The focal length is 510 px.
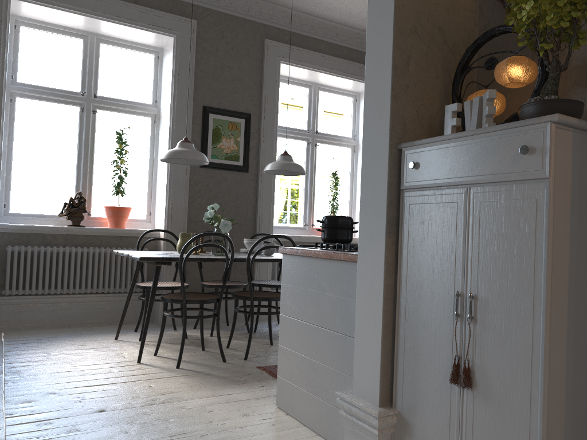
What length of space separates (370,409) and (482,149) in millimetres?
1023

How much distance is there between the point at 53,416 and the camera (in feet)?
8.03

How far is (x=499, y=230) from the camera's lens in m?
1.55

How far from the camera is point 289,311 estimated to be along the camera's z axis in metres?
2.64

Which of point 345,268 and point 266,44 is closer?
point 345,268

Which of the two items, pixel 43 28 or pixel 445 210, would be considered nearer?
pixel 445 210

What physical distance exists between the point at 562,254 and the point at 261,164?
4.17m

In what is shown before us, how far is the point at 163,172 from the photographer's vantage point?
4951 mm

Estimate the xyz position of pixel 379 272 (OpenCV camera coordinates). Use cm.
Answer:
(25, 20, 195)

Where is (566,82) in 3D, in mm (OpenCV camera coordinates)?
(903, -497, 1830)

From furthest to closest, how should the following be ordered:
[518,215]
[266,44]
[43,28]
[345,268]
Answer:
1. [266,44]
2. [43,28]
3. [345,268]
4. [518,215]

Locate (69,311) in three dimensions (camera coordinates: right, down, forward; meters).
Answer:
(-2.23, 0.83, 4.59)

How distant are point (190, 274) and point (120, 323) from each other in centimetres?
97

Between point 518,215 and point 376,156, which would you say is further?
point 376,156

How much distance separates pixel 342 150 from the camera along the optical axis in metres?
10.8

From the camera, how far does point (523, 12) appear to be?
61.0 inches

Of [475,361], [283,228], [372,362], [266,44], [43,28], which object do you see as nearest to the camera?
[475,361]

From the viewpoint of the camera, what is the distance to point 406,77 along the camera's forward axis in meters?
1.98

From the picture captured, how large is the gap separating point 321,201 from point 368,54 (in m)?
8.40

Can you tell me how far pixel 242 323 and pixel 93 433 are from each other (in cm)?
281

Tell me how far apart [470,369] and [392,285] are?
45 centimetres

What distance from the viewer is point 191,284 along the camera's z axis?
498 cm

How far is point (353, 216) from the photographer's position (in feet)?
21.2
